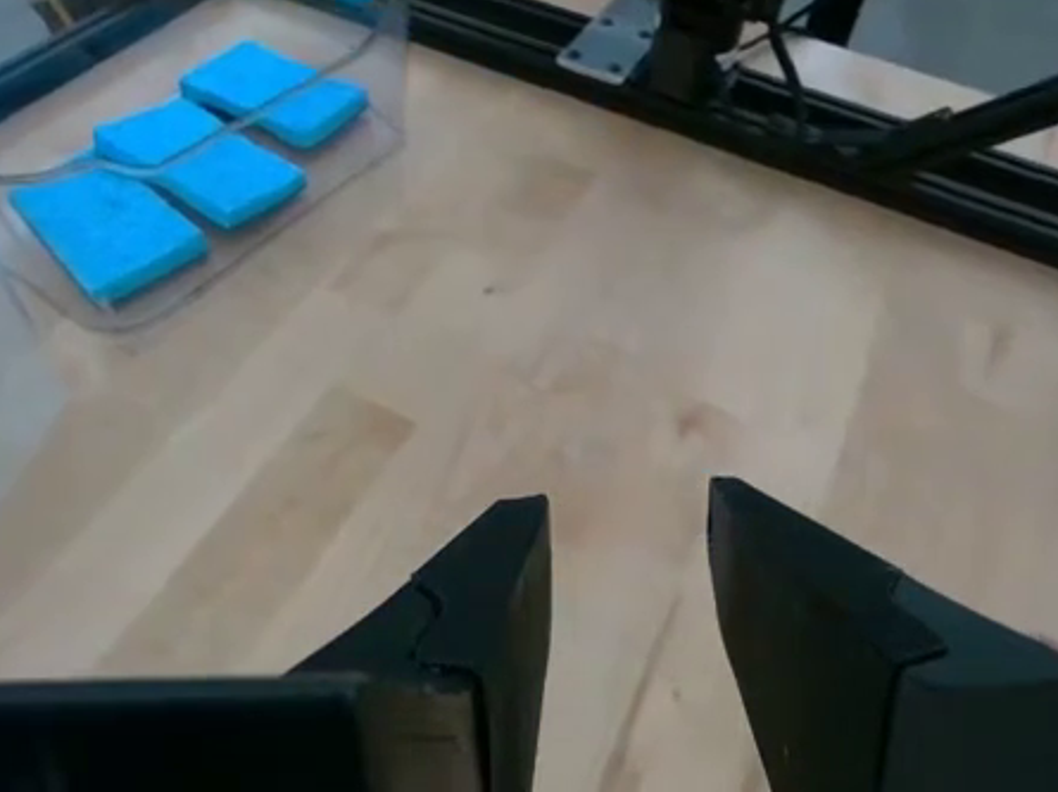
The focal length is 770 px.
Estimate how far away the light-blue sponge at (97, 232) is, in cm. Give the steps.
Actual size ~ 6.1 cm
Endpoints: (60, 263), (148, 190)
Size in pixels = sqrt((148 - 60)**2 + (263 - 190)**2) = 114 px
Depth = focal length * actual size / size in pixels = 770 * 6.1 / 114 = 41.2 cm
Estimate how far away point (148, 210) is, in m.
0.413
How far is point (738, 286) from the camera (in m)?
0.438
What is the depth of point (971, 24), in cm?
235.2
